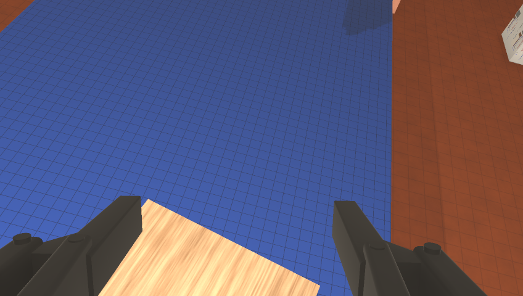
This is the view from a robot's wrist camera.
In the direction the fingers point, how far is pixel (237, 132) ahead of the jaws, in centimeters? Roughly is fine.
~41 centimeters
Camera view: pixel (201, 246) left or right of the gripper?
left
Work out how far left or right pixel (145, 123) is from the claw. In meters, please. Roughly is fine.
0.15 meters left
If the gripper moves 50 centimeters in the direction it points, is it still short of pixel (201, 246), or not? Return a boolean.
false
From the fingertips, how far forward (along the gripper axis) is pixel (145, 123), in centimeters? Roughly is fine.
~39 centimeters
